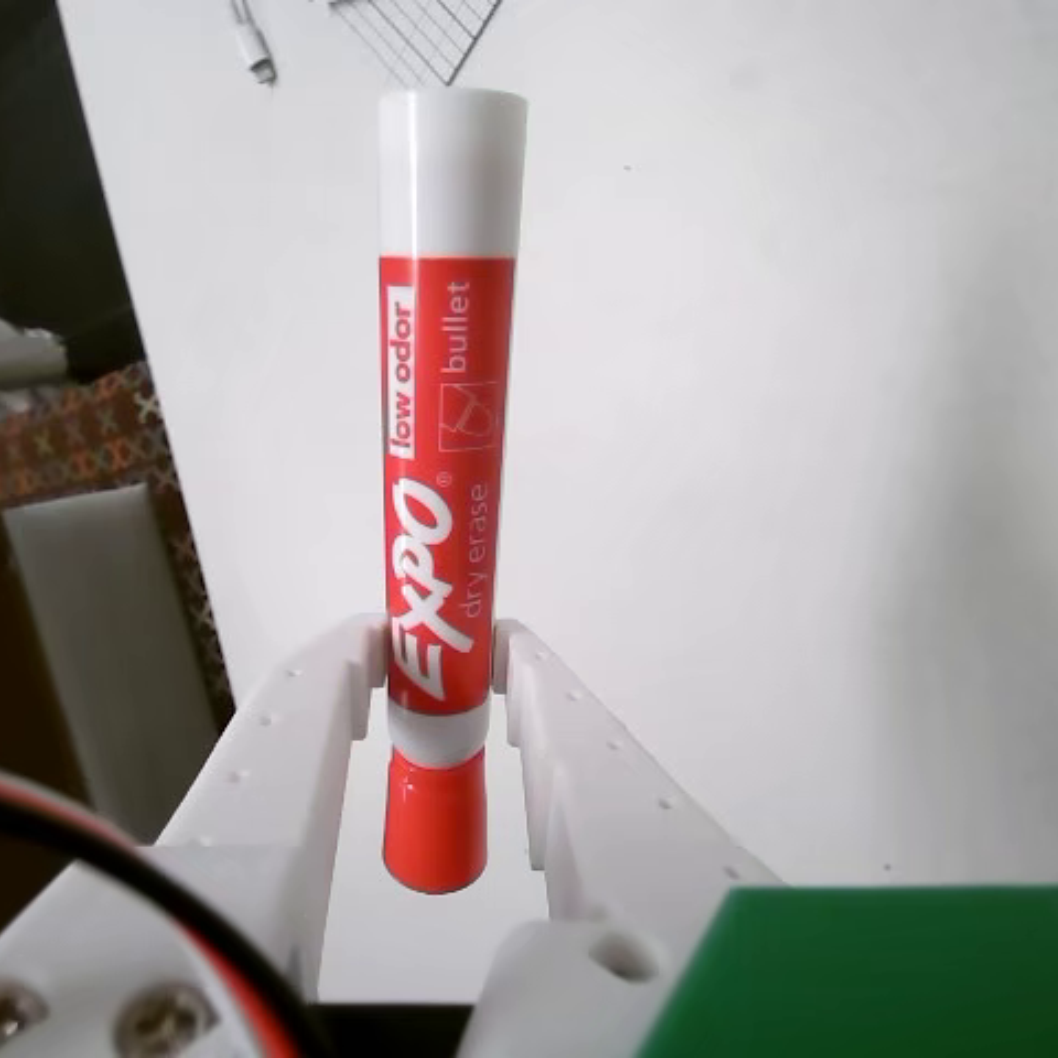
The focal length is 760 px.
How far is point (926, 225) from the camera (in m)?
0.194
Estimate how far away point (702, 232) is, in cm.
22.7
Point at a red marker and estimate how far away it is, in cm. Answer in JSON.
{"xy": [450, 142], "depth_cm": 10.4}
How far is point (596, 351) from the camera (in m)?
0.256
